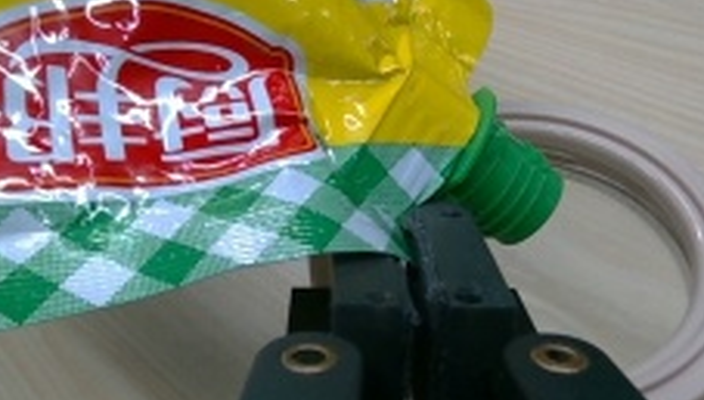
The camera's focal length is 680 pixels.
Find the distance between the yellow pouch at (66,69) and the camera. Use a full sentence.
In camera coordinates, the yellow pouch at (66,69) has a depth of 8.0 centimeters.

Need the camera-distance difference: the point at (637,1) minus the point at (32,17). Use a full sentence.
How much farther the point at (637,1) is than the point at (32,17) from the camera: 27.3 centimeters.

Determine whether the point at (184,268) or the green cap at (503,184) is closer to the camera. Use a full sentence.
When the point at (184,268) and the green cap at (503,184) are compared by distance to the camera, the closer is the point at (184,268).

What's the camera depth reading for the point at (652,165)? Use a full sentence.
Seen from the camera, the point at (652,165) lies at a depth of 13.2 centimeters.

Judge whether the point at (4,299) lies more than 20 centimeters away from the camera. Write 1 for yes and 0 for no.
0

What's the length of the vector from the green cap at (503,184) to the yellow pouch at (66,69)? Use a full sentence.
The vector from the green cap at (503,184) to the yellow pouch at (66,69) has a length of 6.4 centimeters.

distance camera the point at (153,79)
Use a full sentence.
The distance from the camera to the point at (153,79) is 8.3 centimeters.

